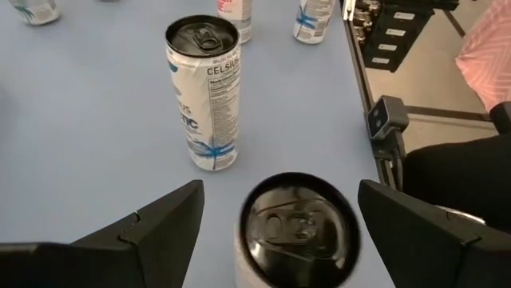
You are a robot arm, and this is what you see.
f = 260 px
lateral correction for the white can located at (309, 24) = right
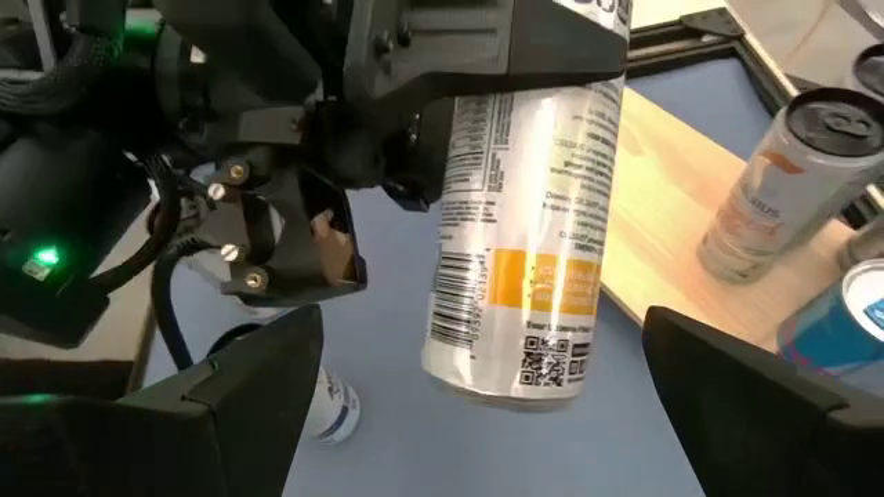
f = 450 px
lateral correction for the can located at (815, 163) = right
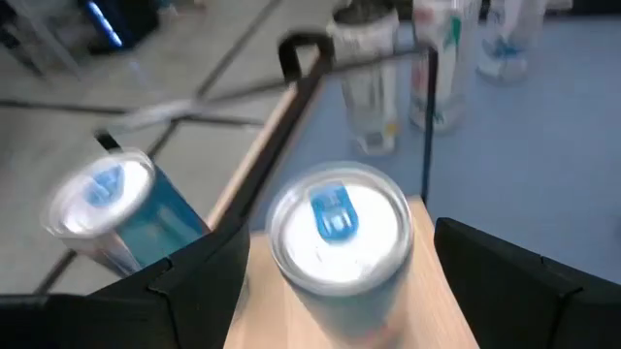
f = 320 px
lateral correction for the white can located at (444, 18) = right
